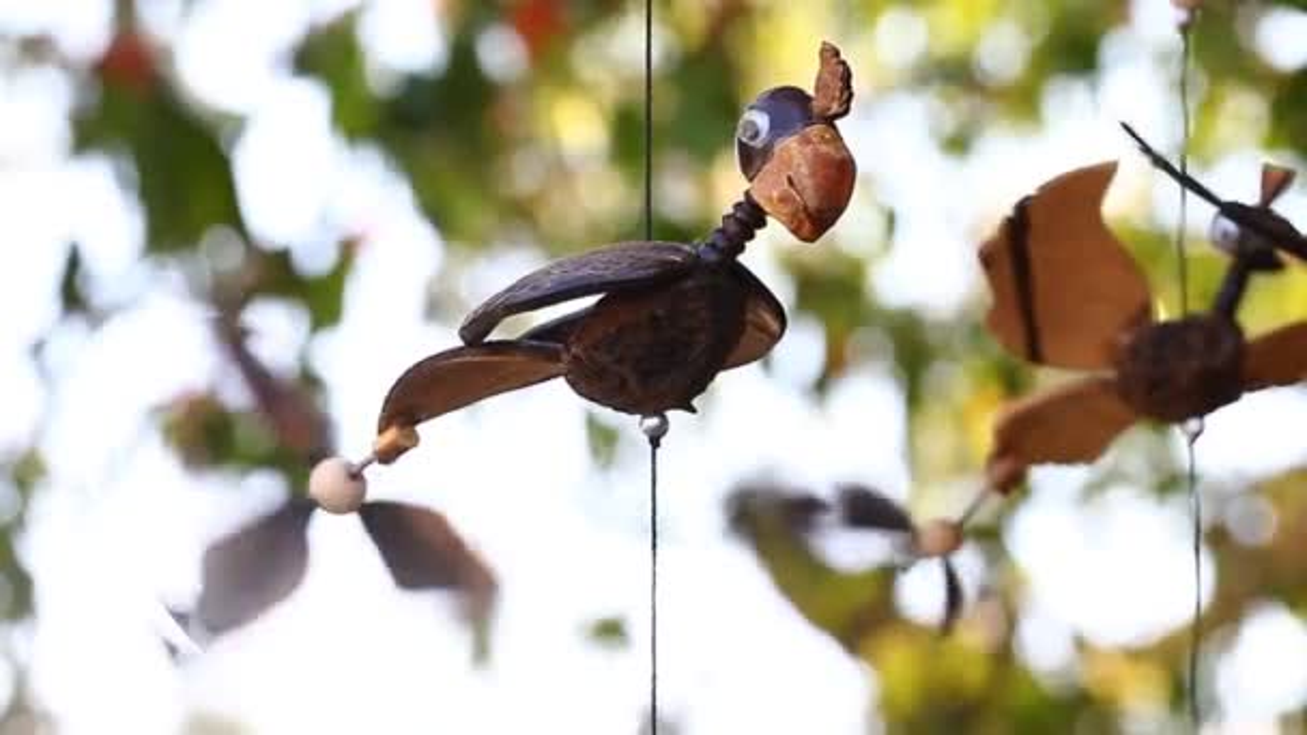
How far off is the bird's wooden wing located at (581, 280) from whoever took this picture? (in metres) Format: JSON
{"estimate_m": 0.906}
